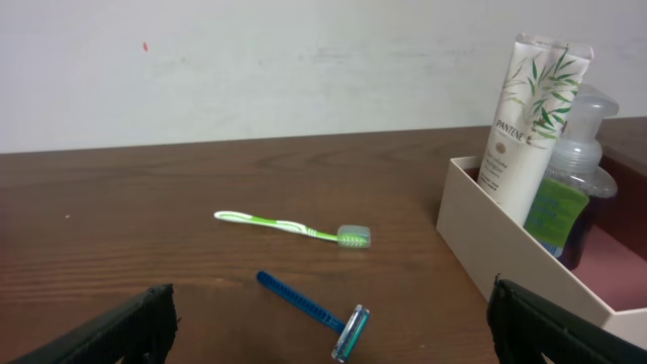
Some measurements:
Which gripper side, left or right, should face the white Pantene tube for a sideways push, as the camera sees it? right
Suppose a sheet of paper hides the photo's right half. Would most of the white Pantene tube be hidden? yes
